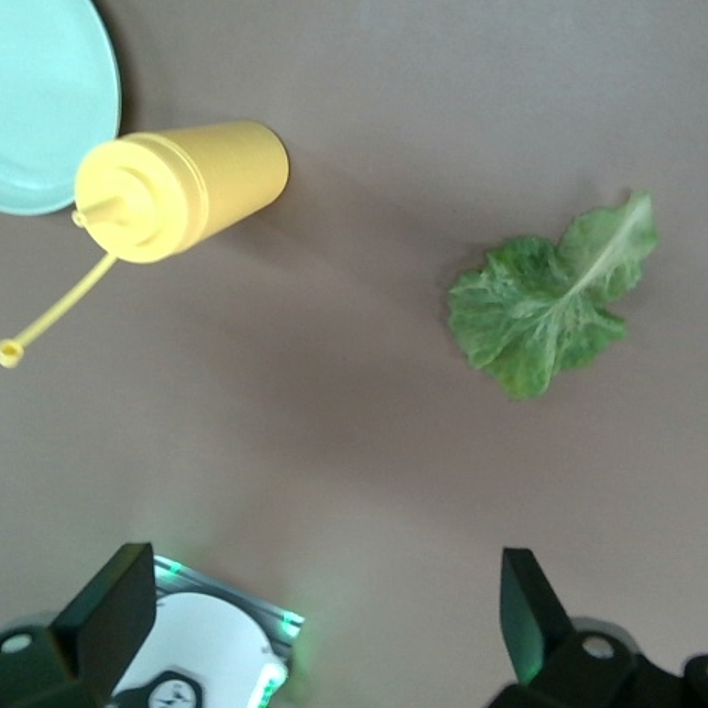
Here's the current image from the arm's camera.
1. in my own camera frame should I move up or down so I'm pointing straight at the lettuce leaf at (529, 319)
up
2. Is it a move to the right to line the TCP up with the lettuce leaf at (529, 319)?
Yes
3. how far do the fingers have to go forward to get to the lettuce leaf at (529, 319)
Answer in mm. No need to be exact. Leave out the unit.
274
